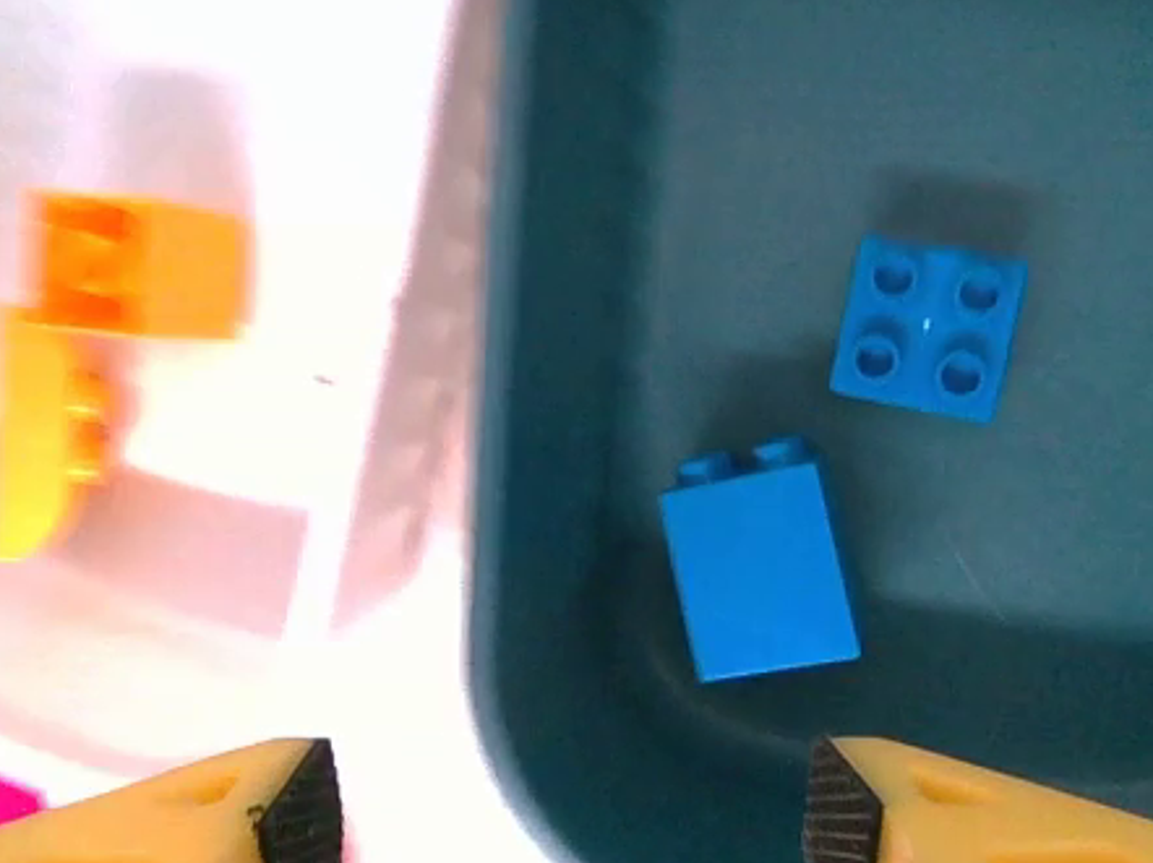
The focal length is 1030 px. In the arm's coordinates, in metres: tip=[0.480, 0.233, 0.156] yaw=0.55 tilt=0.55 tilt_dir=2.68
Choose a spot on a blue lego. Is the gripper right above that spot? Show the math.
Blue lego: at (752, 541)
Where the gripper would land: (748, 588)
Error right in the image ≈ 0.001 m
Error up in the image ≈ 0.010 m
Image right, in the arm's axes = (cos(yaw), sin(yaw)) = (cos(0.55), sin(0.55)) = (0.853, 0.523)
Image up, in the arm's axes = (-sin(yaw), cos(yaw)) = (-0.523, 0.853)
Move = error right · image right + error up · image up = 0.001 · (0.853, 0.523) + 0.010 · (-0.523, 0.853) = (-0.004, 0.009) m
Goal = tip + move = (0.480, 0.233) + (-0.004, 0.009) = (0.476, 0.242) m
Length of the move = √((-0.004)² + 0.009²) = 0.010 m
Lined up (within 0.02 m)? 0.010 < 0.02, so yes
